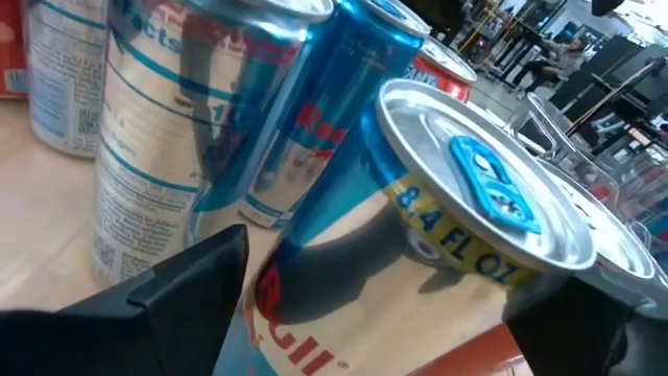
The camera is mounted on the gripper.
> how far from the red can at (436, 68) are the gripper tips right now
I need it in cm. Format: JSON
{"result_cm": 11.8}
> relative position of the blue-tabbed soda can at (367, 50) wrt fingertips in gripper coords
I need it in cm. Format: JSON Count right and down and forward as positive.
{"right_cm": 0.4, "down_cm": -5.9, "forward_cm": 4.8}
